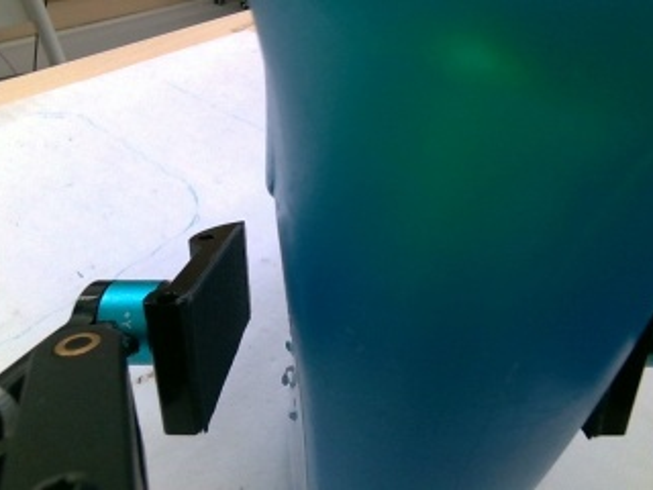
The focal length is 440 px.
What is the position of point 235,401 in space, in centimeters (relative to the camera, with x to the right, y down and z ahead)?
(-3.4, 5.9, 16.8)

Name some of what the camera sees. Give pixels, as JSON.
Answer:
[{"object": "bottle", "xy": [521, 205]}]

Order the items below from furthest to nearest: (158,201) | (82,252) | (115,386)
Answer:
(158,201)
(82,252)
(115,386)

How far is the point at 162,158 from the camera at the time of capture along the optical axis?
0.28 m

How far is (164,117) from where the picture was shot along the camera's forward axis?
1.040 feet

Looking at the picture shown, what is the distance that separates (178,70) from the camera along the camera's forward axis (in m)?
0.37

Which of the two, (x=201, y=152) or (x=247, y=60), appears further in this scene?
(x=247, y=60)

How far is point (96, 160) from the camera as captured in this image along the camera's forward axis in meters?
0.28

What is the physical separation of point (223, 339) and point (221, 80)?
0.31m

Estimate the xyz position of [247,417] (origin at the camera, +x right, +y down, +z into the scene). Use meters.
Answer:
(-0.029, 0.063, 0.163)

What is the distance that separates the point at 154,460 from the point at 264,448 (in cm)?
3.7

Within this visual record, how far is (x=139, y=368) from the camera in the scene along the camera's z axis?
17.6cm

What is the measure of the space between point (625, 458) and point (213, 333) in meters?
0.16

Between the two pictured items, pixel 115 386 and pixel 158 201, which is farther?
pixel 158 201

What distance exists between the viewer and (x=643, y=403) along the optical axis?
0.17m

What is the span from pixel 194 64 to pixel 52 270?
23.9 centimetres

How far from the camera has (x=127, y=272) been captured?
0.696 ft

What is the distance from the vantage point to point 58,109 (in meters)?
0.32
